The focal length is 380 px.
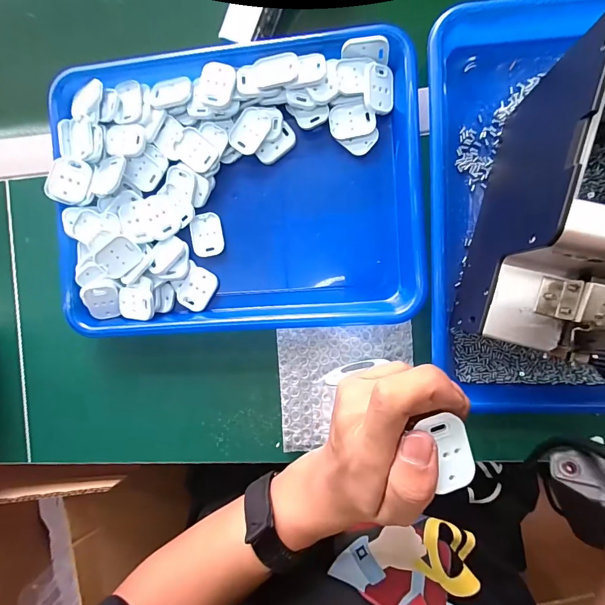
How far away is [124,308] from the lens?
0.356m

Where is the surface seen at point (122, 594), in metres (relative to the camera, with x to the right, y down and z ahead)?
(-0.136, 0.221, 0.285)

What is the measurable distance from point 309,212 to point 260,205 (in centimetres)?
4.7

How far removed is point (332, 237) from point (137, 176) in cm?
19.1

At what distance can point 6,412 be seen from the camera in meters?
0.395

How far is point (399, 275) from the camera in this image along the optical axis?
0.338 meters

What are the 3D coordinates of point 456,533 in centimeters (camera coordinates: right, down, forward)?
(13.7, 20.7, 33.6)

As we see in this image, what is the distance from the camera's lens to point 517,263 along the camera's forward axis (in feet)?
0.847

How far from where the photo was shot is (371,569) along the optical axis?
315 millimetres

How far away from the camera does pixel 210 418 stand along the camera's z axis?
1.231 feet

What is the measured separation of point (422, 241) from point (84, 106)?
0.326m

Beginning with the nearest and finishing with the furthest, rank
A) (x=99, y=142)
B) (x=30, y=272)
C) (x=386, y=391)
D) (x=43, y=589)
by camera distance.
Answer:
(x=386, y=391) < (x=99, y=142) < (x=30, y=272) < (x=43, y=589)

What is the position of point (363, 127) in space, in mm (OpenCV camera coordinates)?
(54, -155, 333)

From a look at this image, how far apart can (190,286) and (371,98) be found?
232mm

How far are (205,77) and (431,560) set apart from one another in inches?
17.86

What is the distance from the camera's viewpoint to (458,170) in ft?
1.080

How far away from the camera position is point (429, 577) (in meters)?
0.313

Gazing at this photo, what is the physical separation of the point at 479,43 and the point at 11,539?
928 millimetres

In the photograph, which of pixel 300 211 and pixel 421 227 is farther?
pixel 300 211

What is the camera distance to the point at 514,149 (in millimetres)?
292

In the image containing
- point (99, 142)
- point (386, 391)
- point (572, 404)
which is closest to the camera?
point (386, 391)

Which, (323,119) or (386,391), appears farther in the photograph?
(323,119)

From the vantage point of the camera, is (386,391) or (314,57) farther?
(314,57)
